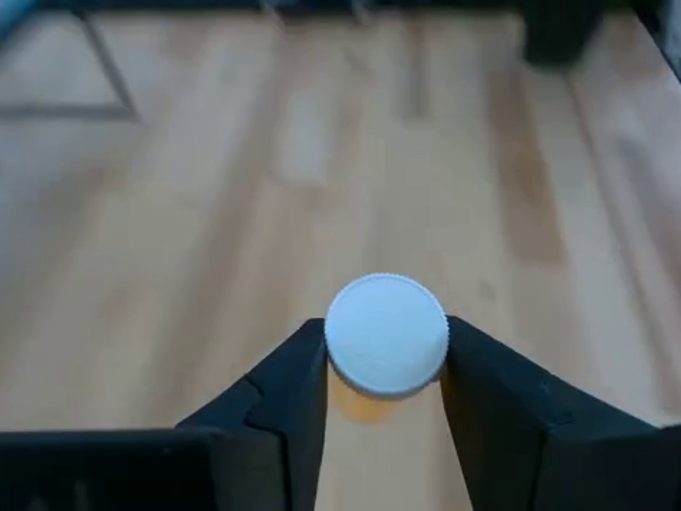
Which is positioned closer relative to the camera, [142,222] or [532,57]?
[142,222]

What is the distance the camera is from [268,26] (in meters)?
0.54

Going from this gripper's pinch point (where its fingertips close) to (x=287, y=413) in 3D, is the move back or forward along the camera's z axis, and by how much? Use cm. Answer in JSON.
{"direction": "back", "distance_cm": 4.6}

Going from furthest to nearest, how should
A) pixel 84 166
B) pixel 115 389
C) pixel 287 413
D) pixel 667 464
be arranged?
1. pixel 84 166
2. pixel 115 389
3. pixel 287 413
4. pixel 667 464

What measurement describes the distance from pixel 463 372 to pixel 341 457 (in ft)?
0.57

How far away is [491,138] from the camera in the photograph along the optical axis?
1.277 feet

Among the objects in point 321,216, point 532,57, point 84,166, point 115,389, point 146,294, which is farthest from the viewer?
point 532,57

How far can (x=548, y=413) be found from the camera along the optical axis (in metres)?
0.06

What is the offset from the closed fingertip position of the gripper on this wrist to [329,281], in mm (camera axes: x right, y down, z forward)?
(-17, -3, 196)

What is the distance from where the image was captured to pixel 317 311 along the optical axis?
29.1 centimetres

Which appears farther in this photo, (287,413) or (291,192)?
(291,192)

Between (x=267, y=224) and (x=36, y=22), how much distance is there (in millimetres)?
490

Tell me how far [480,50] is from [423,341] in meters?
0.47

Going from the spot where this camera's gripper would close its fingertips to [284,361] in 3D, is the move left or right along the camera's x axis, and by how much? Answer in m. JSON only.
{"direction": "left", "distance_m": 0.019}

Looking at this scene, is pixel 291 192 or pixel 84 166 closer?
pixel 291 192

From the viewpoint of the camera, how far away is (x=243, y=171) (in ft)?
1.24

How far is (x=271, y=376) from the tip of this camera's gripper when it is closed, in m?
0.04

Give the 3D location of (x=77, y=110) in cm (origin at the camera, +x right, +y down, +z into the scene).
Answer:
(-25.9, -14.3, 44.8)

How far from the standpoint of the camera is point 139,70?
19.24 inches

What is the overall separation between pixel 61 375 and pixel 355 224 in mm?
212

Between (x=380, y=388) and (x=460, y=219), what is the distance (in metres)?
0.26

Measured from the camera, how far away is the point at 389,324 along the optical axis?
9.7 centimetres

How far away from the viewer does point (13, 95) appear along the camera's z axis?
1.541ft

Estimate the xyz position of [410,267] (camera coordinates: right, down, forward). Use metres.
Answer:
(0.047, 0.008, 0.310)

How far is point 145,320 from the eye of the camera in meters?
0.29

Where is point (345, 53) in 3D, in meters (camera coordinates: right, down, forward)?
(0.005, -0.214, 0.488)

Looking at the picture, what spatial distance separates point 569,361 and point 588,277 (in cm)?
6.5
